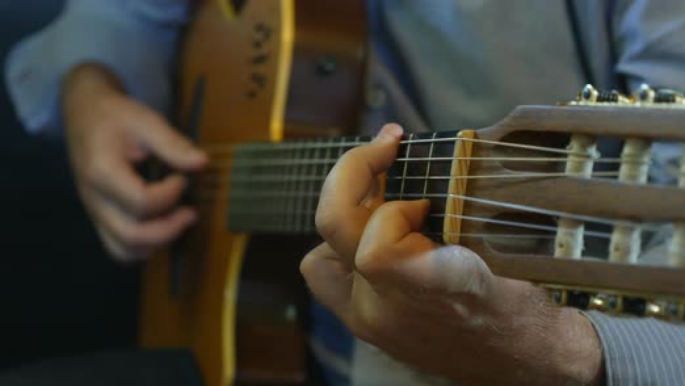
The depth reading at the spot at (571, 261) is 467 millimeters.
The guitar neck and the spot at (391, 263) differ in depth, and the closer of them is the spot at (391, 263).
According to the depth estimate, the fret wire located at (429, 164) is 520 millimeters from the camera.
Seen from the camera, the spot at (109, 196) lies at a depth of 833 millimeters.
